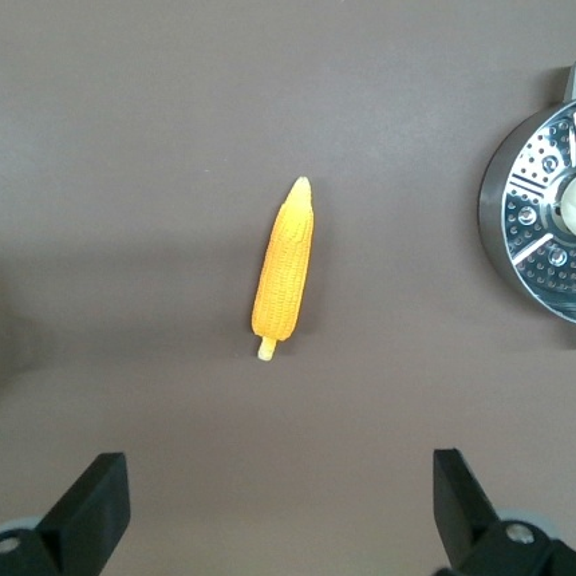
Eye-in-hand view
Question: Find the true width of the corn. Use mm.
Answer: 47

Question: Longest side of the corn — how long, in mm?
Answer: 209

Question: please estimate depth for the corn
Use mm.
Answer: 556

